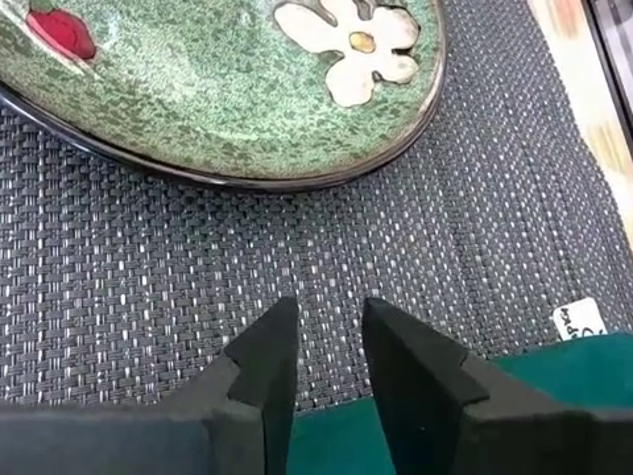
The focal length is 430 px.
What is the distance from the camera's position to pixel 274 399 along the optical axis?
64 millimetres

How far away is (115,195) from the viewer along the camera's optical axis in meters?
0.136

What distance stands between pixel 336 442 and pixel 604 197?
232 millimetres

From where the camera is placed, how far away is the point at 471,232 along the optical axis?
0.205 meters

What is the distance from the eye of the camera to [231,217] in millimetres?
152

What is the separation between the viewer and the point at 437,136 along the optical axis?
0.715 ft

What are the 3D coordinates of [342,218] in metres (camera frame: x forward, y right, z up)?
(0.172, 0.010, 0.008)

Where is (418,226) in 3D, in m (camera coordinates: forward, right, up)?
(0.190, 0.044, 0.005)

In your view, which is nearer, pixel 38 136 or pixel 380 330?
pixel 380 330

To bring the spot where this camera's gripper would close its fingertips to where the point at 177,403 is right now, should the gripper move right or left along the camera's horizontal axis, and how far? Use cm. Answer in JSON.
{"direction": "left", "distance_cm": 2.2}

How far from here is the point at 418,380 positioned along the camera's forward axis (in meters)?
0.073

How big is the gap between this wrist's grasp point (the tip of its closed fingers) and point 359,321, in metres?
0.052

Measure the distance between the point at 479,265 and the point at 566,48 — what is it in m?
0.213

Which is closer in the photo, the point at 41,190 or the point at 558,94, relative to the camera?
the point at 41,190

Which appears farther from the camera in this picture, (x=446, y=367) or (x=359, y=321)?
(x=359, y=321)

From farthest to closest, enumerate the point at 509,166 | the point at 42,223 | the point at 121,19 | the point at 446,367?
the point at 509,166
the point at 121,19
the point at 42,223
the point at 446,367

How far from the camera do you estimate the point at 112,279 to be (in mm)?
126

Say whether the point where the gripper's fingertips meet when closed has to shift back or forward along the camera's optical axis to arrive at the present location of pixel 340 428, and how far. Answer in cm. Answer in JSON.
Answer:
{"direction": "forward", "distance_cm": 3.1}

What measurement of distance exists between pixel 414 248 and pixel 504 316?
54mm

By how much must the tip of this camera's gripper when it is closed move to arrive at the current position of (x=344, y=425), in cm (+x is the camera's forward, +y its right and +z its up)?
(3.2, 0.6, -4.2)

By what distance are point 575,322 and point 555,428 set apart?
0.674 feet

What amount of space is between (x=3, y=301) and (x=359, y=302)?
0.114 m

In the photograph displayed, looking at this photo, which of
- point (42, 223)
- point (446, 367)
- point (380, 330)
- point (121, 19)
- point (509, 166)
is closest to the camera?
point (446, 367)

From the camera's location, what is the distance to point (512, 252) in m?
0.214

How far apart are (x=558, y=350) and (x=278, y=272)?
0.433 feet

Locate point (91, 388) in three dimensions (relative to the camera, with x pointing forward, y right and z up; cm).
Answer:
(11.4, -6.3, -4.2)

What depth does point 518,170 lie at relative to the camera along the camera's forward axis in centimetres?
23.8
